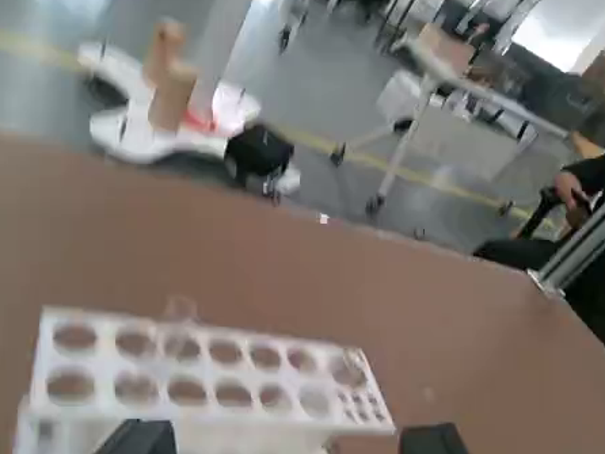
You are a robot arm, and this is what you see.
> Work out how far the rack located at (x=194, y=411) is from the camera's viewpoint. Measure in feet. Digits only.
0.9
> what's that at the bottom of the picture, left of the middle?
it's a white rack with two rows of round holes.
> Need to know the nearer one: the spot at pixel (x=255, y=63) or the spot at pixel (x=537, y=172).
spot at pixel (x=537, y=172)
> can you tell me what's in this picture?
it's a blurry, tilted view of a brown tabletop with a white rack full of round holes on it, and a grey floor with wheeled furniture and a person partly in view behind.
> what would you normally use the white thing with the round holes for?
holding tubes or vials upright
> Checking: how far is the spot at pixel (x=238, y=58) from my camera right now, in feet? Digits only.
11.6
